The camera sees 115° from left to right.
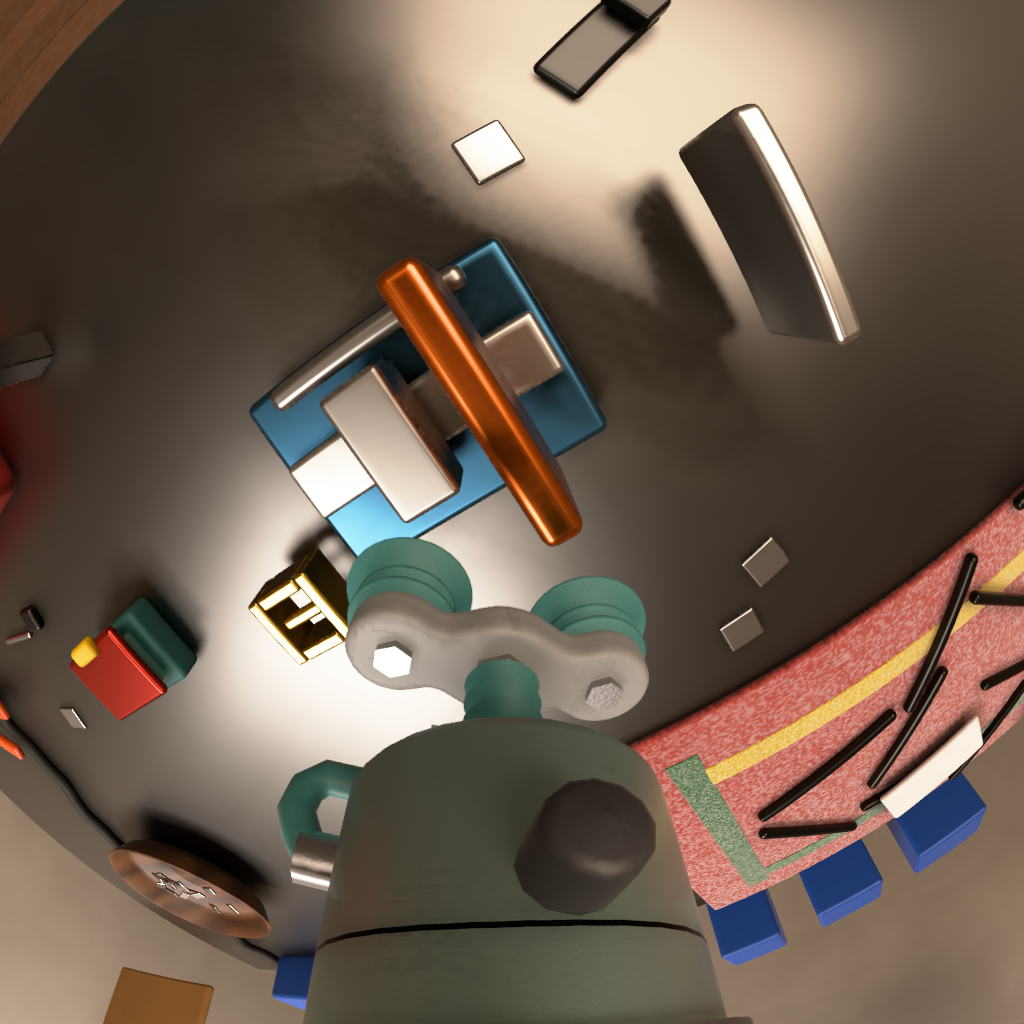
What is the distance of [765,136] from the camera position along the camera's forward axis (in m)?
0.124

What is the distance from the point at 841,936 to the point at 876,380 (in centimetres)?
194.3

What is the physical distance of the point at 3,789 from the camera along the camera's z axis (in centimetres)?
41.8

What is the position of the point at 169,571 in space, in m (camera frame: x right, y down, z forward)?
(-0.219, 0.038, 0.275)

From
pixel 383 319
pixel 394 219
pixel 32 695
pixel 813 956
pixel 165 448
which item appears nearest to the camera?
pixel 383 319

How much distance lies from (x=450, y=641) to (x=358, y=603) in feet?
0.080

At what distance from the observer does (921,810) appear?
681 mm

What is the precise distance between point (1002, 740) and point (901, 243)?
2.180m

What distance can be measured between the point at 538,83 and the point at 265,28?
15.1 centimetres

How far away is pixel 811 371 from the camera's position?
0.241 metres

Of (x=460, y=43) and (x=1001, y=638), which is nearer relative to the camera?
(x=460, y=43)

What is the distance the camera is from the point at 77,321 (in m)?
0.210

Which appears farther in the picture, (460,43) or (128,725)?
(128,725)

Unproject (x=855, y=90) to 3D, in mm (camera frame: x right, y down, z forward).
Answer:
(197, -242, 173)

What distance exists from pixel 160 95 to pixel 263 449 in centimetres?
22.0

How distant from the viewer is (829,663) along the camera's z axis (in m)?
0.312

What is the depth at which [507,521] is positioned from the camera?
27.0cm

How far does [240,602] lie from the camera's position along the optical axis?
285 millimetres

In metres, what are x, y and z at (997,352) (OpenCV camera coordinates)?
(0.345, -0.113, 0.233)

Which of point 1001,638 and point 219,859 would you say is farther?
point 219,859

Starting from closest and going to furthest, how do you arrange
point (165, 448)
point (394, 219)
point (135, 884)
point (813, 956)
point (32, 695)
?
point (394, 219) < point (165, 448) < point (32, 695) < point (135, 884) < point (813, 956)

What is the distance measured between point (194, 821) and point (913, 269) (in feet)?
2.487

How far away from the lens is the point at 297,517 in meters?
0.264
